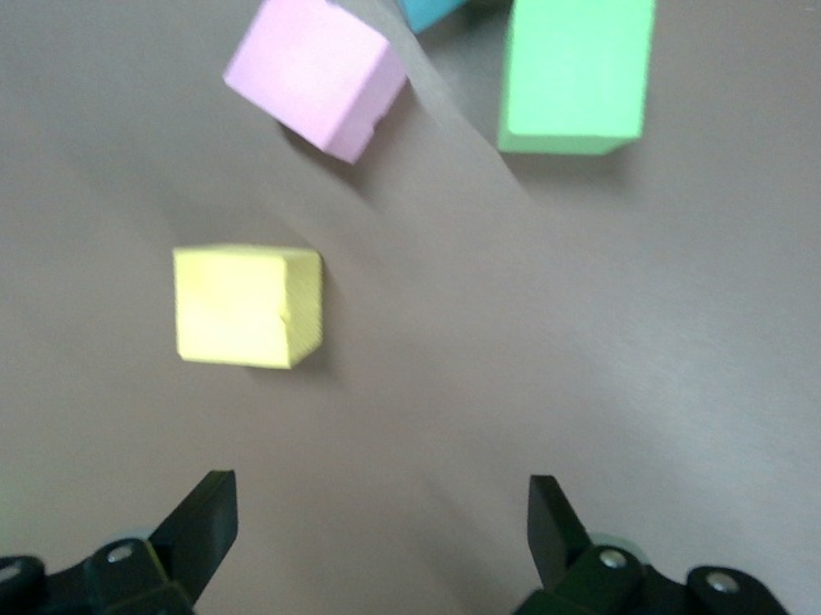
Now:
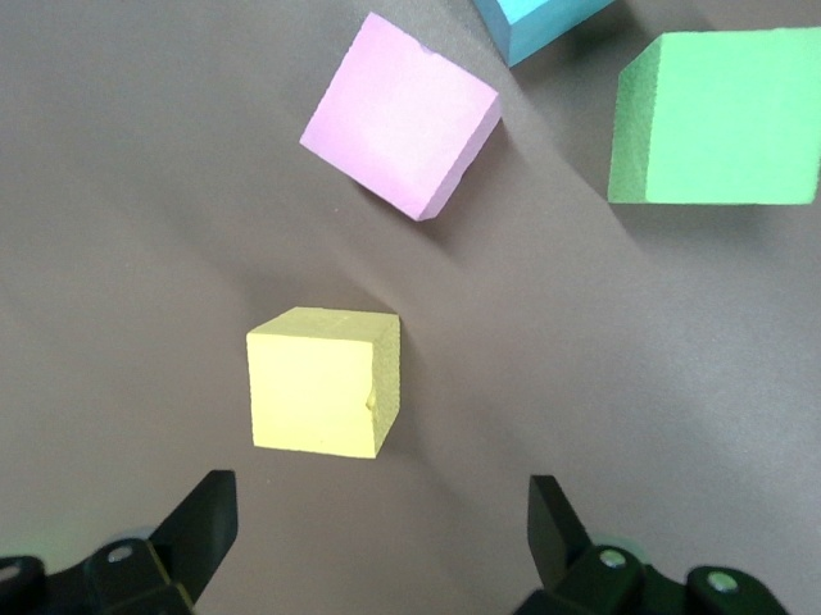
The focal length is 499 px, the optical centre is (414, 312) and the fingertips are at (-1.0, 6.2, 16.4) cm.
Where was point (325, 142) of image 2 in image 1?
[246, 80]
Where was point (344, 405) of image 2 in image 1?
[260, 317]
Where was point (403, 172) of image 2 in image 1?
[311, 106]
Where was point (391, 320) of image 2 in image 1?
[312, 254]
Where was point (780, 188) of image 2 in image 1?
[614, 122]
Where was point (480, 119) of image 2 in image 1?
[375, 64]
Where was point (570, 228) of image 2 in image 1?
[467, 174]
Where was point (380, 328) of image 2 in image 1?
[297, 255]
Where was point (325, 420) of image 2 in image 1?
[243, 332]
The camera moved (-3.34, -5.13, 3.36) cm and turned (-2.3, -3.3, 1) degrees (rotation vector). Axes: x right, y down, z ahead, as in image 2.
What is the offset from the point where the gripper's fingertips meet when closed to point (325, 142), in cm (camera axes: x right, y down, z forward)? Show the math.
In image 1: (246, 80)
Lens distortion: small
Corrected for the turn = (246, 80) rotated by (2.3, 3.3, -1) degrees = (270, 62)
Shift in y = 62 - 142 = -80 px
Pixels from centre = 62 - 312 = -250 px
Depth = (focal length * move down - pixels from centre * move ahead) / shift = (499 * (-5.13) - (-250) * 3.36) / (-80) = (-2559.87 - (-840)) / (-80) = -1719.87 / (-80) = 21.5 cm
Right of the camera = (x - centre x) * depth / focal length = (325 - 414) * 21.5 / 499 = -3.8 cm
Down from the camera = (y - centre y) * depth / focal length = (142 - 312) * 21.5 / 499 = -7.3 cm
From the fingertips = (right, down, depth) - fingertips = (-3.8, -7.3, 21.5) - (-1.0, 6.2, 16.4) = (-2.8, -13.5, 5.1) cm
Would closing now pinch that exact spot? no
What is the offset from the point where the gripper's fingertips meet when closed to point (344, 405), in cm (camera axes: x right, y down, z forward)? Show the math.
In image 1: (260, 317)
Lens distortion: small
Corrected for the turn = (260, 317) rotated by (2.3, 3.3, -1) degrees = (291, 299)
Shift in y = 299 - 405 = -106 px
Pixels from centre = 299 - 312 = -13 px
Depth = (focal length * move down - pixels from centre * move ahead) / shift = (499 * (-5.13) - (-13) * 3.36) / (-106) = (-2559.87 - (-43.68)) / (-106) = -2516.19 / (-106) = 23.7 cm
Right of the camera = (x - centre x) * depth / focal length = (344 - 414) * 23.7 / 499 = -3.3 cm
Down from the camera = (y - centre y) * depth / focal length = (405 - 312) * 23.7 / 499 = 4.4 cm
From the fingertips = (right, down, depth) - fingertips = (-3.3, 4.4, 23.7) - (-1.0, 6.2, 16.4) = (-2.3, -1.8, 7.3) cm
Would closing now pinch that exact spot? no
